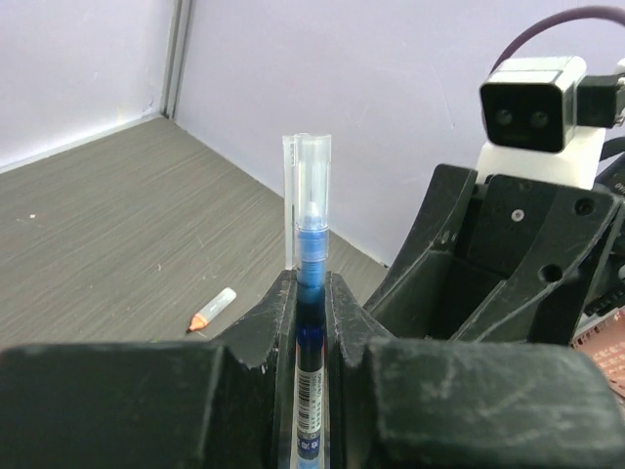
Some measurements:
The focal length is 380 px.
Report the depth value at the surface at <307, 375>.
13.7 cm
Measure how far the surface at <350, 258> and the surface at <77, 90> are from each other.
61.2 cm
Of the surface at <55, 192> and the surface at <350, 258>, which one is farther from the camera?
the surface at <350, 258>
If I drew a straight line from the surface at <229, 54> to the surface at <379, 274>, how long would it be?
56.3 cm
The surface at <77, 90> — depth?
69.9 cm
The surface at <72, 106> closer than 100 cm to the lens?
yes
Report the point-to-point distance between the surface at <72, 106> and the surface at <307, 375>.
78.3 cm
